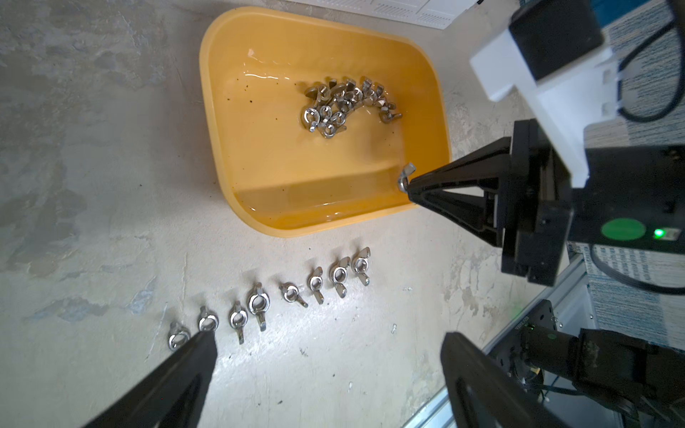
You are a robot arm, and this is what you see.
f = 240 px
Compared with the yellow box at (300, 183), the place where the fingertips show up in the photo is lower.
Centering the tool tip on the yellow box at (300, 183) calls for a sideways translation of 0.032 meters left.
